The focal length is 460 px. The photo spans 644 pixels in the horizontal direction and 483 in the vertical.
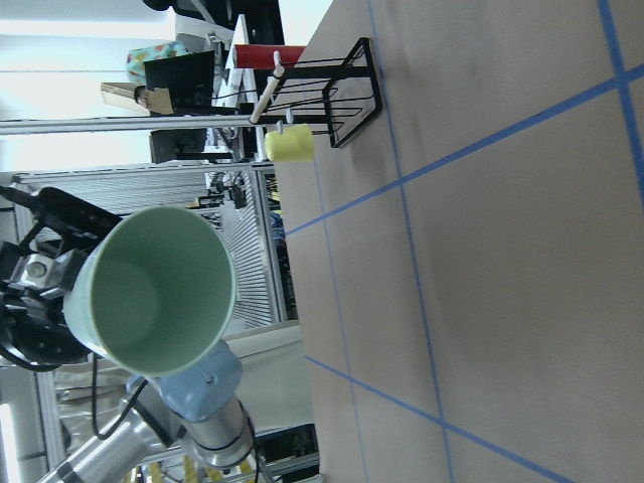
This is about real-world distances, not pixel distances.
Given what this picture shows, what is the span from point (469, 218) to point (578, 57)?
22.6 cm

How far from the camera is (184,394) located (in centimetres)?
50.2

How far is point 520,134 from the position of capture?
0.489m

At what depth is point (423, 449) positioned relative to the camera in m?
0.768

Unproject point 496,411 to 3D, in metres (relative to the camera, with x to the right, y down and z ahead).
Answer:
(0.222, 0.218, 0.590)

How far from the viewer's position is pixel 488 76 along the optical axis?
1.718ft

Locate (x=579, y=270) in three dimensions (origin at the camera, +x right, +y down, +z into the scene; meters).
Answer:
(0.247, 0.029, 0.447)

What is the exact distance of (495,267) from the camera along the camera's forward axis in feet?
1.823

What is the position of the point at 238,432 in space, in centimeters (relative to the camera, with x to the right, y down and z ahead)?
(-10.4, 24.1, 58.1)

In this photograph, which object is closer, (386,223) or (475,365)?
(475,365)

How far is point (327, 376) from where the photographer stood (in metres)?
1.114

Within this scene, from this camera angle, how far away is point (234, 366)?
0.534m

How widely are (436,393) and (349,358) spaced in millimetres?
294

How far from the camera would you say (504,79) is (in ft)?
1.645

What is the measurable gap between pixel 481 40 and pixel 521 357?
0.366 m

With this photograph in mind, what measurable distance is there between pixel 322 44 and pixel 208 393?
72.5cm

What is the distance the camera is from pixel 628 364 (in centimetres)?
41.4

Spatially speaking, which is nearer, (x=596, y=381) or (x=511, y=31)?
(x=596, y=381)

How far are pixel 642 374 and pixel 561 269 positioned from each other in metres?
0.115

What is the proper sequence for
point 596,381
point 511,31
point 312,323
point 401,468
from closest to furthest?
point 596,381
point 511,31
point 401,468
point 312,323

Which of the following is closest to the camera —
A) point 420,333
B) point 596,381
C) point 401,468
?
point 596,381

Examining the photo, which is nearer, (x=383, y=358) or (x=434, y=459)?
(x=434, y=459)

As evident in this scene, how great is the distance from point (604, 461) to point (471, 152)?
35.5 cm
